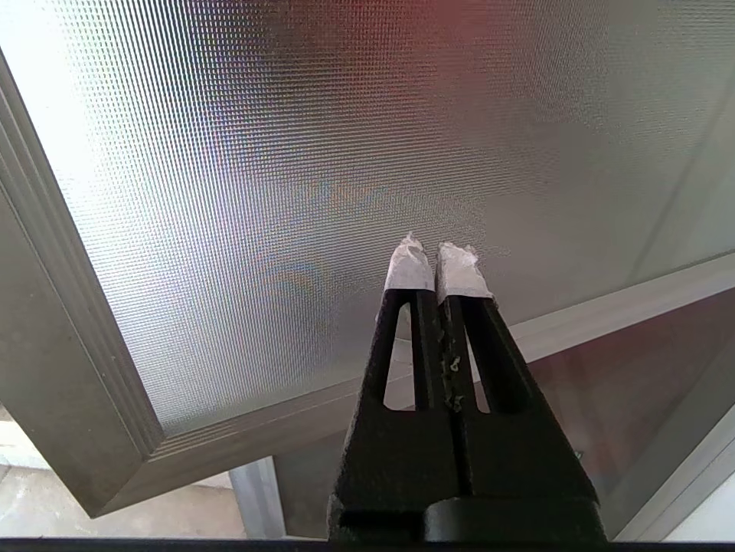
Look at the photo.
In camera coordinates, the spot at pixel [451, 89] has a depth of 0.211 meters.
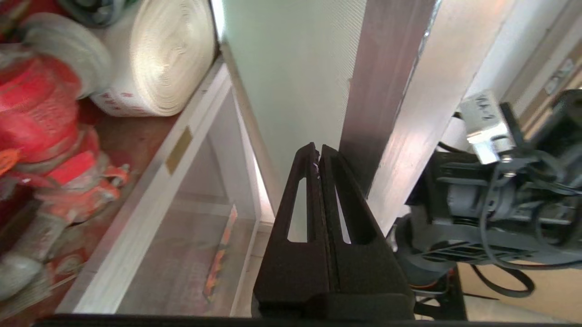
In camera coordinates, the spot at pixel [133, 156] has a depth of 0.435 meters.
